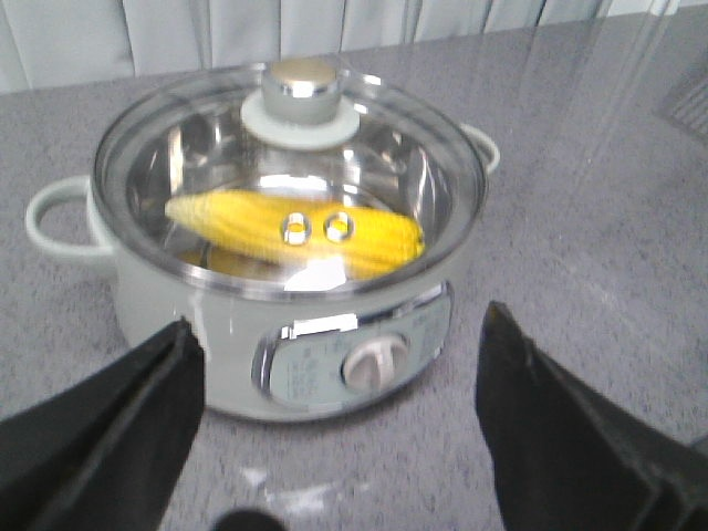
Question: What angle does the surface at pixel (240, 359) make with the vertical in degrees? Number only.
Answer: 2

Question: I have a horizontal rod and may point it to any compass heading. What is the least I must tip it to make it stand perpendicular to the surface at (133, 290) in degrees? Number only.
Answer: 3

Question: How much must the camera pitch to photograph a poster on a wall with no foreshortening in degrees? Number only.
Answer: 45

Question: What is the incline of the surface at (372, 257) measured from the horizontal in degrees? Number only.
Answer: 28

